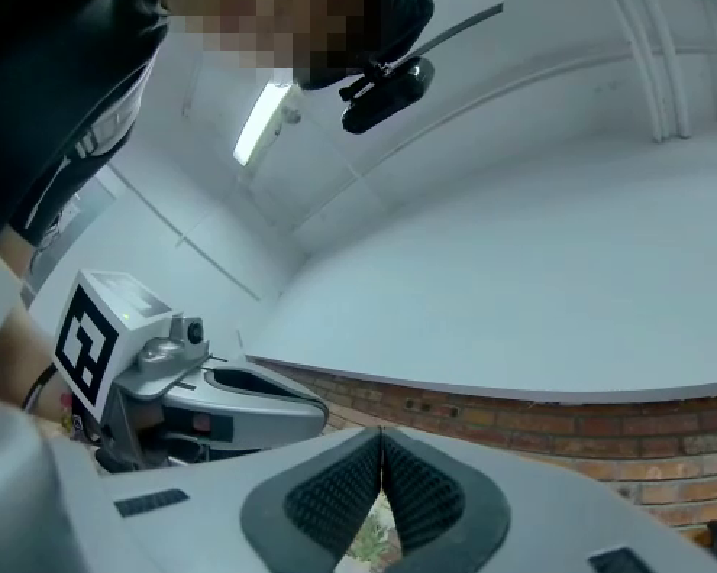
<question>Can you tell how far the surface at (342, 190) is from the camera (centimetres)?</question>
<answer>~231.2 centimetres</answer>
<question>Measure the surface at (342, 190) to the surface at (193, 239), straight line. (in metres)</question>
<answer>~1.946 metres</answer>
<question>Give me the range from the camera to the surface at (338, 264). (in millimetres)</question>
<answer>~2189 millimetres</answer>
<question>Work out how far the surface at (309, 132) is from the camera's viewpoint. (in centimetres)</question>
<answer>~205.1 centimetres</answer>
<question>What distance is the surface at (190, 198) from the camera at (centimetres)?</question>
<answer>~249.9 centimetres</answer>
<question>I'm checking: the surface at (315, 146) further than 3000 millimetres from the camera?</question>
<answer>nope</answer>
